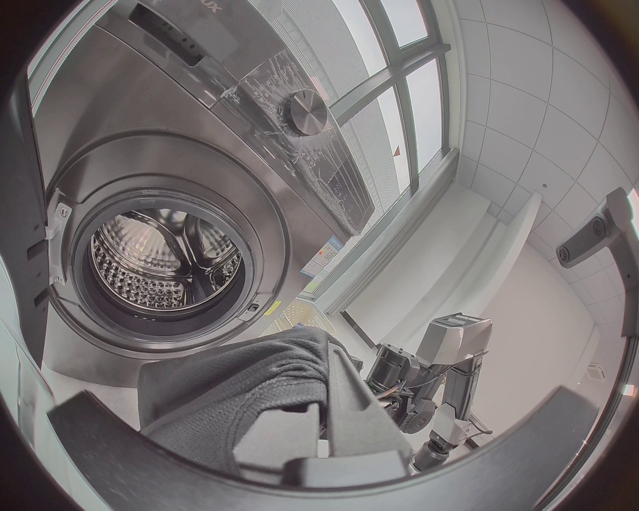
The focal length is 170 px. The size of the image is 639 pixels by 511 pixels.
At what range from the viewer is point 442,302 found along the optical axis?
2.053 meters

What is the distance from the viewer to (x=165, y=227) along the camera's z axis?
39.0cm

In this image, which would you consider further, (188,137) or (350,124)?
(350,124)

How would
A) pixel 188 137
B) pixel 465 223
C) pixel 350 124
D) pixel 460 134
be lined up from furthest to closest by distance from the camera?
1. pixel 465 223
2. pixel 460 134
3. pixel 350 124
4. pixel 188 137

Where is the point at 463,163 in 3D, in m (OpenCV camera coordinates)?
(2.089, -1.329, 1.867)

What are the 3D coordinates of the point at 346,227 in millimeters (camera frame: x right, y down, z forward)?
(61, -62, 372)

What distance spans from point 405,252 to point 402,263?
0.164m

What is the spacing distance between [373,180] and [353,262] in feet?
3.097

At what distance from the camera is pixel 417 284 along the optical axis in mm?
2181

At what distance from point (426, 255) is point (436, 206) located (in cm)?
82.4

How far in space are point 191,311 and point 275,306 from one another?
20.9 cm

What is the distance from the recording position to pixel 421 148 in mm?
1624

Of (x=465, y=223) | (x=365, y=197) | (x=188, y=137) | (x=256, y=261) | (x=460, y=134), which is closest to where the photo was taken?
(x=188, y=137)

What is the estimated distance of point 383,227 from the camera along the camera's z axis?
6.470 ft

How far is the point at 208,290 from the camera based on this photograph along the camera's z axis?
486 mm

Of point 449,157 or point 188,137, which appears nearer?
point 188,137

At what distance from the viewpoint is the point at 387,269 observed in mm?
2404

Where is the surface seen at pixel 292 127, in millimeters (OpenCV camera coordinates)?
(-32, -155, 178)

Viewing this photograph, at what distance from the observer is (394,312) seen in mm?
2216

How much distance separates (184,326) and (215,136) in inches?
15.10

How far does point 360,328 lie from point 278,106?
2.586m

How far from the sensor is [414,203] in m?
1.861

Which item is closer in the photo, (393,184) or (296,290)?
(296,290)
